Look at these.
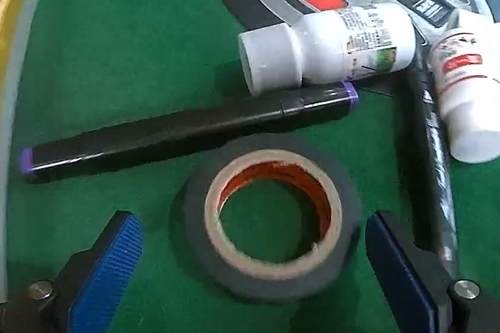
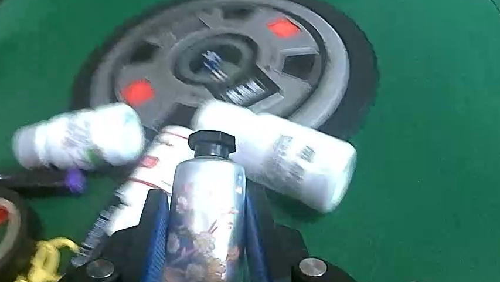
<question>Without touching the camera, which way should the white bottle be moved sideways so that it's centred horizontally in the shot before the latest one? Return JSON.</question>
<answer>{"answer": "left"}</answer>
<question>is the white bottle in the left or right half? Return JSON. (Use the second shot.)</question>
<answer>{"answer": "left"}</answer>
